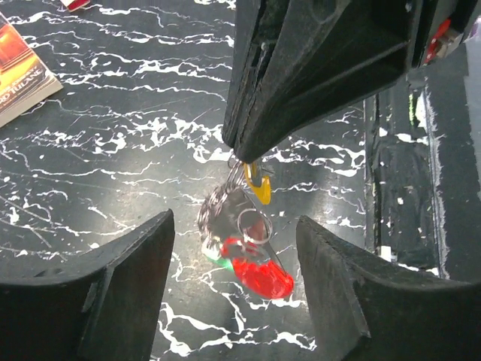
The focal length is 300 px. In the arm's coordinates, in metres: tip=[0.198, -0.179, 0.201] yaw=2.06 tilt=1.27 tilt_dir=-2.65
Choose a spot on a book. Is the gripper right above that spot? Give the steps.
Book: at (27, 82)
Going straight down, the gripper lands at: (234, 266)
Gap right in the image ≈ -0.286 m
Gap up in the image ≈ 0.239 m
Image right, in the arm's axes = (cos(yaw), sin(yaw)) = (cos(2.06), sin(2.06)) = (-0.470, 0.883)
Image up, in the arm's axes = (-sin(yaw), cos(yaw)) = (-0.883, -0.470)
Move = gap right × image right + gap up × image up = -0.286 × (-0.470, 0.883) + 0.239 × (-0.883, -0.470) = (-0.077, -0.365) m
Target = tip + move = (0.198, -0.179) + (-0.077, -0.365) = (0.121, -0.544) m
Distance to move = √((-0.077)² + (-0.365)²) = 0.373 m
Lined up (within 0.02 m)? 0.373 ≥ 0.02, so no
